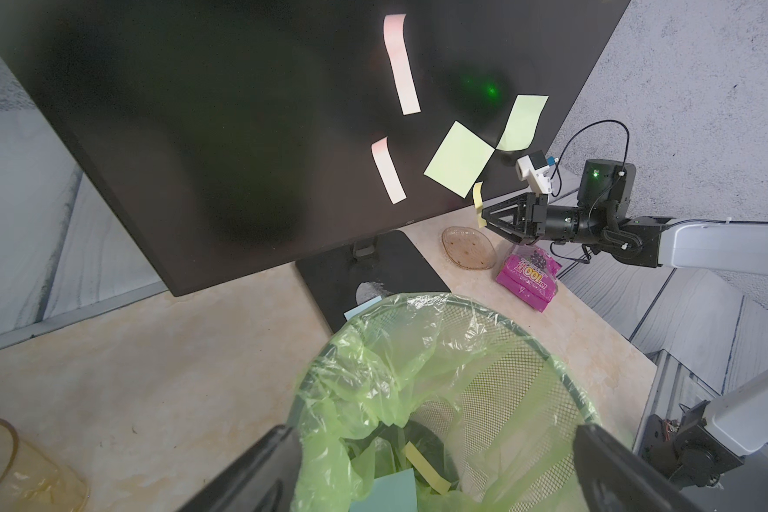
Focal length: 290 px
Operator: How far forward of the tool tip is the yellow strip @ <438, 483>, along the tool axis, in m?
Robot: about 0.152 metres
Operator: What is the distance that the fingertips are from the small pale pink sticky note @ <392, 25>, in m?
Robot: about 0.268 metres
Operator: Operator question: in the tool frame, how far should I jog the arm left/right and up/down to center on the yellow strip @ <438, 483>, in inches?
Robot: right by 0.8 inches / down by 12.9 inches
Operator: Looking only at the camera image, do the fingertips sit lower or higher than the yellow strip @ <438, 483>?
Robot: higher
